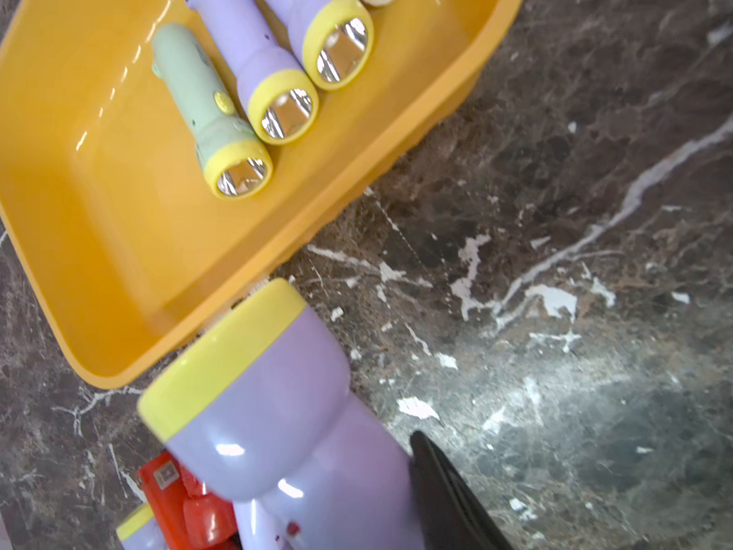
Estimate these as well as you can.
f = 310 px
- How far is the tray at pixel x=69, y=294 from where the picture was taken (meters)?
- 0.213 meters
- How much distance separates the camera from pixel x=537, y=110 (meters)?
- 0.194 meters
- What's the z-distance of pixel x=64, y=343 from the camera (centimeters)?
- 19.3 centimeters
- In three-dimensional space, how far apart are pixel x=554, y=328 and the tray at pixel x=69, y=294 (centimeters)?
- 33.6 centimeters
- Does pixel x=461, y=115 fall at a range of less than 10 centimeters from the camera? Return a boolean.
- False
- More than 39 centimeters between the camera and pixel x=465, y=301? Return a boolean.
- False
